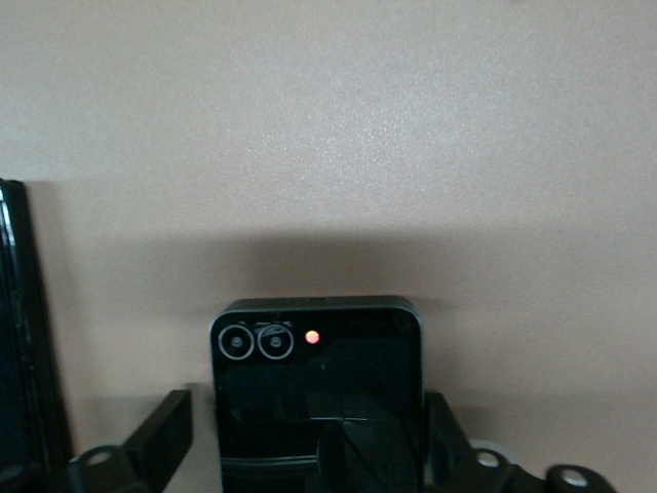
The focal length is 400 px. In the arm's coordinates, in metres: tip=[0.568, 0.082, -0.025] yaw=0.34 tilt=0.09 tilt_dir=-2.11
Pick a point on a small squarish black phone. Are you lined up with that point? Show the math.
Small squarish black phone: pixel (318, 375)
Spot straight below the gripper: (306, 401)
Gap right in the picture ≈ 0.010 m
Gap up in the picture ≈ 0.027 m
Picture right, in the arm's axes = (cos(yaw), sin(yaw)) = (cos(0.34), sin(0.34)) = (0.943, 0.333)
Picture up, in the arm's axes = (-sin(yaw), cos(yaw)) = (-0.333, 0.943)
Move = gap right * picture right + gap up * picture up = 0.010 * (0.943, 0.333) + 0.027 * (-0.333, 0.943) = (0.000, 0.029) m
Goal = tip + move = (0.568, 0.082) + (0.000, 0.029) = (0.568, 0.111) m
Length of the move = sqrt(0.000^2 + 0.029^2) = 0.029 m
Lined up (within 0.02 m)? 0.029 >= 0.02, so no
